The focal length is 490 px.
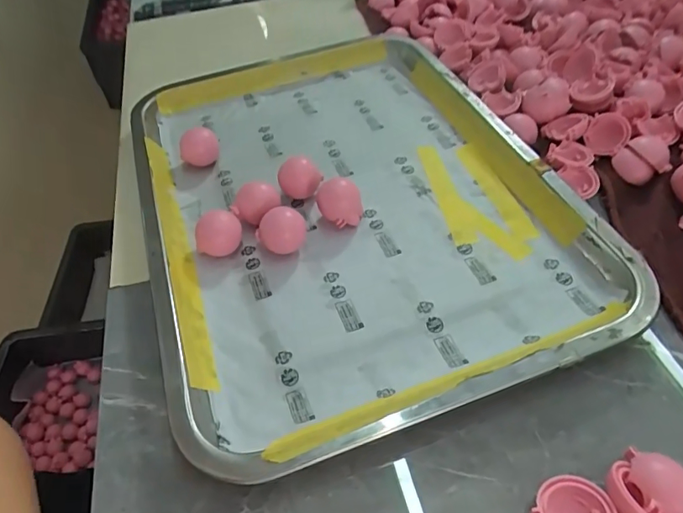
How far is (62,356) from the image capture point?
0.965 metres

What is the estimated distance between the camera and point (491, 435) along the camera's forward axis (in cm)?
24.0

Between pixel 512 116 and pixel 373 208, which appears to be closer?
pixel 373 208

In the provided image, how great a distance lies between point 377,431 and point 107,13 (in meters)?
1.818

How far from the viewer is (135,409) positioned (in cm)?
26.0

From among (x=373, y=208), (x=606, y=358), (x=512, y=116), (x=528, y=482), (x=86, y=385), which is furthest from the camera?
(x=86, y=385)

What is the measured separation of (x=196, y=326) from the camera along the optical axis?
0.281m

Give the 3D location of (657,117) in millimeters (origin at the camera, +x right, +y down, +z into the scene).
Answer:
(233, -102, 364)

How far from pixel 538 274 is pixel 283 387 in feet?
0.542

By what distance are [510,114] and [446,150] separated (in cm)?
5.8

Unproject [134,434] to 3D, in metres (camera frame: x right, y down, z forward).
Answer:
(-0.105, 0.090, 0.251)

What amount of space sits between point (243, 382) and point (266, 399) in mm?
17

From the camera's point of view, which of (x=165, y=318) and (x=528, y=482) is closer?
(x=528, y=482)

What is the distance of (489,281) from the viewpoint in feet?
0.973

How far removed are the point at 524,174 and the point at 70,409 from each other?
3.032 ft

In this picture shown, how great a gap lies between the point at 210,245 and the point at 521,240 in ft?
0.655

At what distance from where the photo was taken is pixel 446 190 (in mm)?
347

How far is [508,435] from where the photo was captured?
0.786ft

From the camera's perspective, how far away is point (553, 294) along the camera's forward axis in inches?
11.37

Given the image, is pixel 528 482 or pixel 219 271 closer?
pixel 528 482

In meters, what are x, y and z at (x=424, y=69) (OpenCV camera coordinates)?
(0.074, -0.167, 0.442)

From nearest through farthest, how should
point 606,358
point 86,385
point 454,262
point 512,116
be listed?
point 606,358
point 454,262
point 512,116
point 86,385

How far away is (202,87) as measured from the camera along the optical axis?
44.5cm
